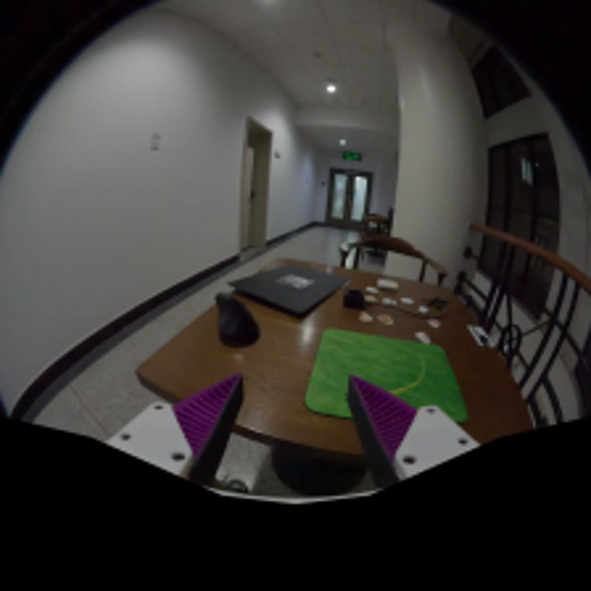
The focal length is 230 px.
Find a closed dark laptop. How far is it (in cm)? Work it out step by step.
Pixel: (286, 288)
Edges: (236, 290), (336, 290)
Size in the image = 336 − 236 = 100 px
Physical size ≈ 26.3 cm
Depth = focal length × physical size ÷ size in the image = 230 × 26.3 ÷ 100 = 60.5 cm
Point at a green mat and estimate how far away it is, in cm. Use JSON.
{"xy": [389, 373], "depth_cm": 34.1}
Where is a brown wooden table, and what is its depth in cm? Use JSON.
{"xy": [265, 365], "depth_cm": 34.6}
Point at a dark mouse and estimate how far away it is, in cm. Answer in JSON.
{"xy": [236, 320], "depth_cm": 38.2}
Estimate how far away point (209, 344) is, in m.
0.378
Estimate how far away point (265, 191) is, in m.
3.357
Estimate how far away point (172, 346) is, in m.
0.354
